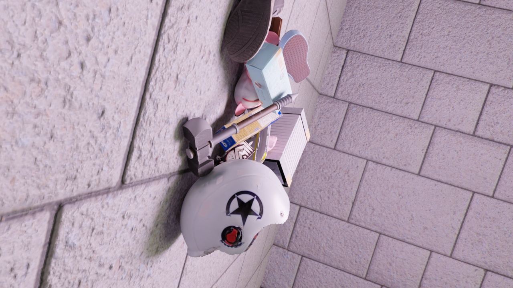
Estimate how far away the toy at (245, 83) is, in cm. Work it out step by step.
Opposite edges: (269, 31), (246, 110)
Actual size ≈ 21.3 cm
Apparent size = √((269 − 246)² + (110 − 31)²) = 82 px
Focal length ≈ 370 px
Distance = focal length × actual size / apparent size = 370 × 21.3 / 82 = 96.1 cm
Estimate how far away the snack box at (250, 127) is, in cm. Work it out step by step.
Opposite edges: (220, 144), (278, 110)
Actual size ≈ 17.7 cm
Apparent size = √((278 − 220)² + (144 − 110)²) = 67 px
Distance = focal length × actual size / apparent size = 370 × 17.7 / 67 = 97.7 cm
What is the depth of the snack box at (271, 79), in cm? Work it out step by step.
Opposite edges: (264, 43), (285, 96)
Actual size ≈ 13.5 cm
Apparent size = √((285 − 264)² + (96 − 43)²) = 57 px
Distance = focal length × actual size / apparent size = 370 × 13.5 / 57 = 87.6 cm
